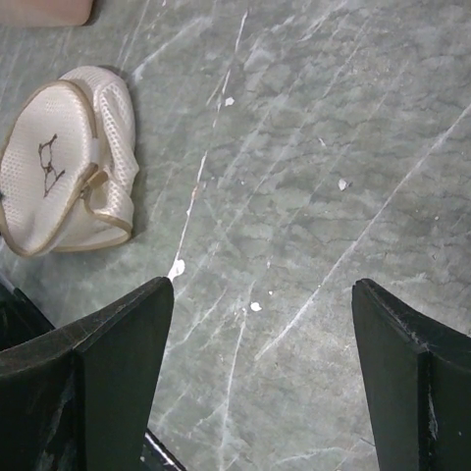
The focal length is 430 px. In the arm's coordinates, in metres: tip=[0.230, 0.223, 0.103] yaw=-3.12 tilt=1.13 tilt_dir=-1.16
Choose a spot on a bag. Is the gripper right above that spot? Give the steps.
Bag: at (67, 169)
Spot straight below the gripper: (380, 286)
Gap right in the image ≈ -0.269 m
Gap up in the image ≈ 0.099 m
Image right, in the arm's axes = (cos(yaw), sin(yaw)) = (cos(-3.12), sin(-3.12)) = (-1.000, -0.022)
Image up, in the arm's axes = (-sin(yaw), cos(yaw)) = (0.022, -1.000)
Move = gap right × image right + gap up × image up = -0.269 × (-1.000, -0.022) + 0.099 × (0.022, -1.000) = (0.271, -0.093) m
Goal = tip + move = (0.230, 0.223) + (0.271, -0.093) = (0.501, 0.130) m
Length of the move = √(0.271² + (-0.093)²) = 0.287 m
Lined up (within 0.02 m)? 0.287 ≥ 0.02, so no
